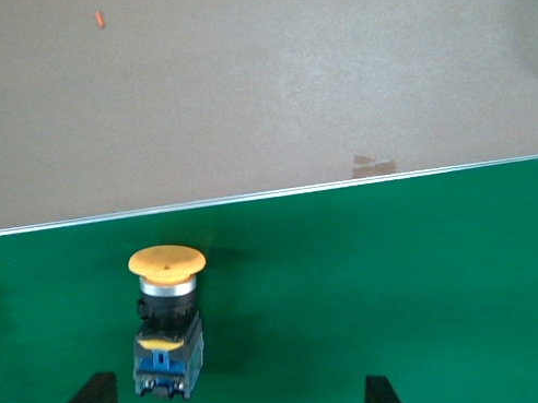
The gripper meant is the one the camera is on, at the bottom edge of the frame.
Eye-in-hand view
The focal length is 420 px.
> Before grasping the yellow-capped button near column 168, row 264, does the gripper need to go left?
yes
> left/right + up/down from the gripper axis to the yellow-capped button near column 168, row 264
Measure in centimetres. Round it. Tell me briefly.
You'd move 4 centimetres to the left and 4 centimetres up.
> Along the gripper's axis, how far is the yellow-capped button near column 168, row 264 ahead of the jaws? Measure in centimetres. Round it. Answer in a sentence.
For the fingertips to be even with the yellow-capped button near column 168, row 264, the arm must advance 6 centimetres.
